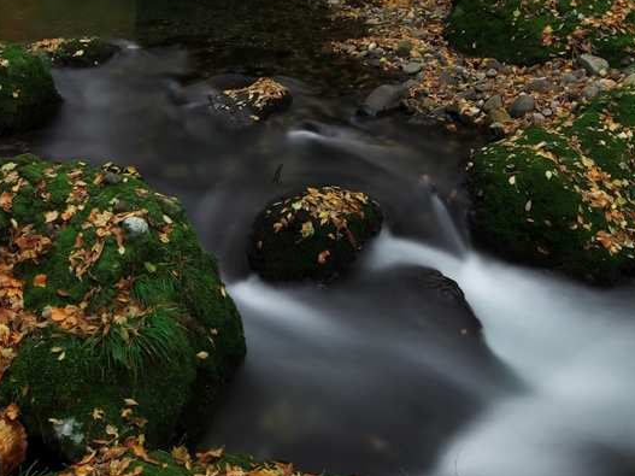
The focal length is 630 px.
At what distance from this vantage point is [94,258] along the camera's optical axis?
4228 mm

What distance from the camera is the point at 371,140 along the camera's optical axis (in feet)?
25.4

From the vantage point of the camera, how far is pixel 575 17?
351 inches

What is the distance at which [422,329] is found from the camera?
574cm

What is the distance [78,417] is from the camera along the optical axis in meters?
3.71

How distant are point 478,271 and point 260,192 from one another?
243 centimetres

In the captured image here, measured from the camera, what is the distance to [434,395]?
5258 millimetres

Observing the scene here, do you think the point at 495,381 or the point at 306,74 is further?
the point at 306,74

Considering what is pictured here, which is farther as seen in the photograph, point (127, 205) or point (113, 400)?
point (127, 205)

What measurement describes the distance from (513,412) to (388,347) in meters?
1.07

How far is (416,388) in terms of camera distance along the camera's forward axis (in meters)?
5.29

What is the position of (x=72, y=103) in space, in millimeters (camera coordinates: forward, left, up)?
(8206, 3332, 1843)

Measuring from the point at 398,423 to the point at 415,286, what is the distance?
1426mm

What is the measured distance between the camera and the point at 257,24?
1062cm

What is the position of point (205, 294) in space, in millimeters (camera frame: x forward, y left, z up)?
(4513, 804, -381)

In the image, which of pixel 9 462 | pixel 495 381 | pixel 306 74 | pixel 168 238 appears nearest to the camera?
pixel 9 462

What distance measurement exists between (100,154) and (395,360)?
4.33m

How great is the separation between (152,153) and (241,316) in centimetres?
290

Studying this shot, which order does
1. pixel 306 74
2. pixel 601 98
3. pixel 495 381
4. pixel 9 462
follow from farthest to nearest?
pixel 306 74
pixel 601 98
pixel 495 381
pixel 9 462

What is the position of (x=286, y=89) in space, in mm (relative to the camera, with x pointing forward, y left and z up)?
(8428, 440, 2053)

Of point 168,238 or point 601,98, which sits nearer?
point 168,238

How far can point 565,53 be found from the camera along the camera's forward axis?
28.4 feet

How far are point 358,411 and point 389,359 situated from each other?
610 mm
